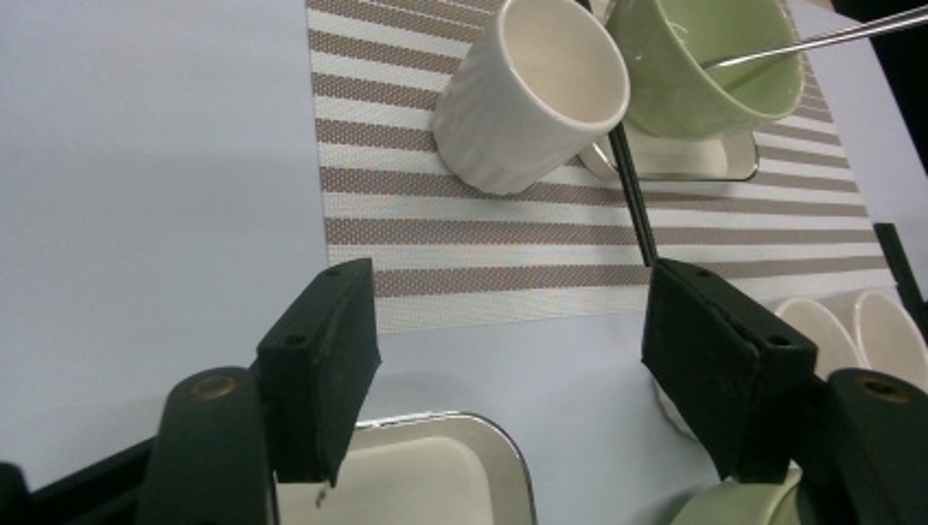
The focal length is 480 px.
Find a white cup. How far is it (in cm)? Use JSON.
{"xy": [532, 99], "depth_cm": 16.5}
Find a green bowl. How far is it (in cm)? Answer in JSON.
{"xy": [690, 103], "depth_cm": 23.9}
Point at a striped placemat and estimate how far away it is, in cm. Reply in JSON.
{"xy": [526, 257], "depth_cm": 23.0}
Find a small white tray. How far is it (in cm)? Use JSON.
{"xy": [434, 467], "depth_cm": 17.9}
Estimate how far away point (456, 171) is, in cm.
21.8
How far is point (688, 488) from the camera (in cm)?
23.4
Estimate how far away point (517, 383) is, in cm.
20.9
